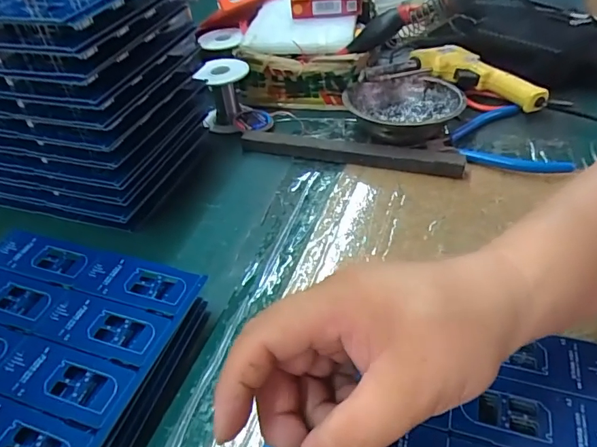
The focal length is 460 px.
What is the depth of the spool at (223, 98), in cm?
54.4
